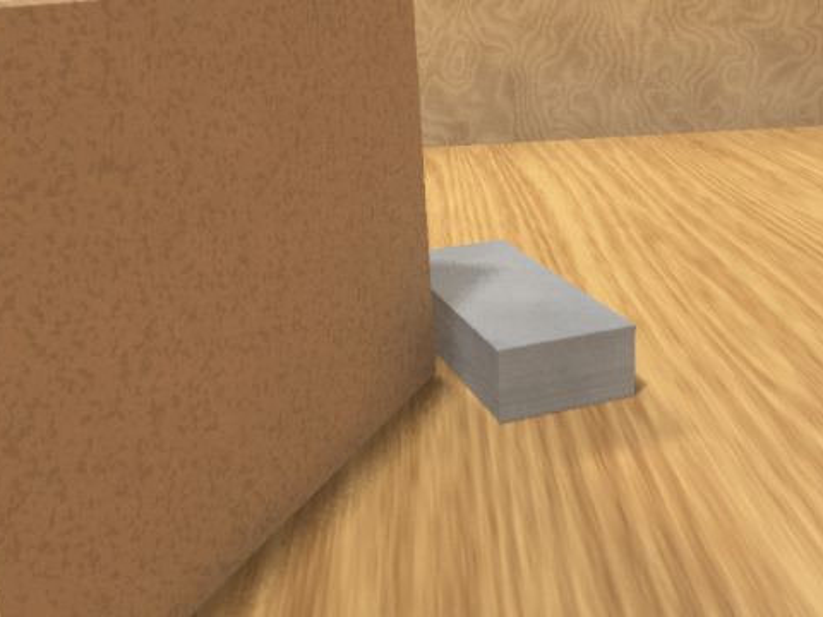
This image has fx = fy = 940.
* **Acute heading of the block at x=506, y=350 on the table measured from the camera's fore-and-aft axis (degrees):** 16
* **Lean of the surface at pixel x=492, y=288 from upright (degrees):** 90
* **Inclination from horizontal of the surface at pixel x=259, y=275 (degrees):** 90
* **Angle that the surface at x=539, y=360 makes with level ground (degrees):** 90
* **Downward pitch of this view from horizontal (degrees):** 20
